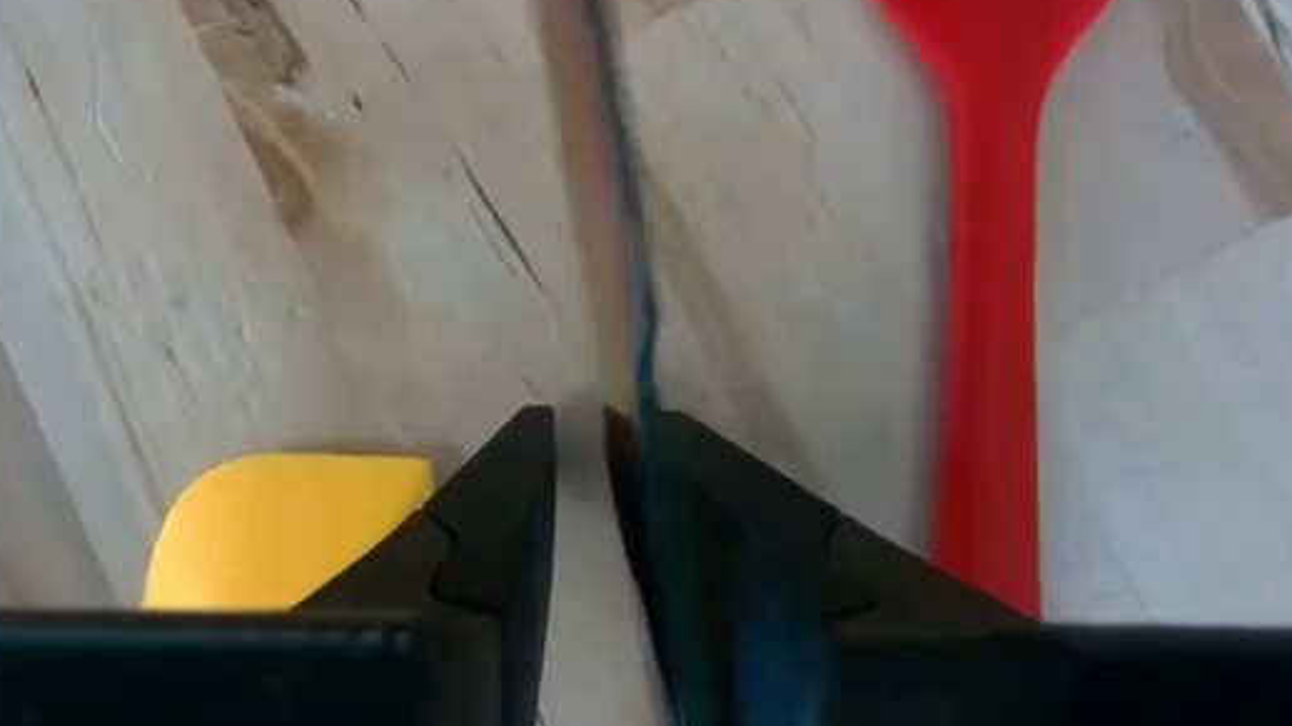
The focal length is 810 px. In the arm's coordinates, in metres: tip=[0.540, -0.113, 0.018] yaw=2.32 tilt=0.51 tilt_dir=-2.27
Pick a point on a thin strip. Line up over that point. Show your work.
Thin strip: at (602, 238)
Going straight down, the gripper lands at: (601, 460)
Gap right in the image ≈ 0.001 m
Gap up in the image ≈ 0.028 m
Image right, in the arm's axes = (cos(yaw), sin(yaw)) = (cos(2.32), sin(2.32)) = (-0.681, 0.732)
Image up, in the arm's axes = (-sin(yaw), cos(yaw)) = (-0.732, -0.681)
Move = gap right · image right + gap up · image up = 0.001 · (-0.681, 0.732) + 0.028 · (-0.732, -0.681) = (-0.021, -0.018) m
Goal = tip + move = (0.540, -0.113) + (-0.021, -0.018) = (0.519, -0.131) m
Distance to move = √((-0.021)² + (-0.018)²) = 0.028 m
Lined up to begin with (within 0.02 m)? 0.028 ≥ 0.02, so no
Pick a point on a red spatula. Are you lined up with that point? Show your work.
Red spatula: at (983, 13)
Going straight down, the gripper lands at: (601, 460)
Gap right in the image ≈ 0.047 m
Gap up in the image ≈ 0.053 m
Image right, in the arm's axes = (cos(yaw), sin(yaw)) = (cos(2.32), sin(2.32)) = (-0.681, 0.732)
Image up, in the arm's axes = (-sin(yaw), cos(yaw)) = (-0.732, -0.681)
Move = gap right · image right + gap up · image up = 0.047 · (-0.681, 0.732) + 0.053 · (-0.732, -0.681) = (-0.071, -0.002) m
Goal = tip + move = (0.540, -0.113) + (-0.071, -0.002) = (0.469, -0.115) m
Distance to move = √((-0.071)² + (-0.002)²) = 0.071 m
Lined up (within 0.02 m)? 0.071 ≥ 0.02, so no
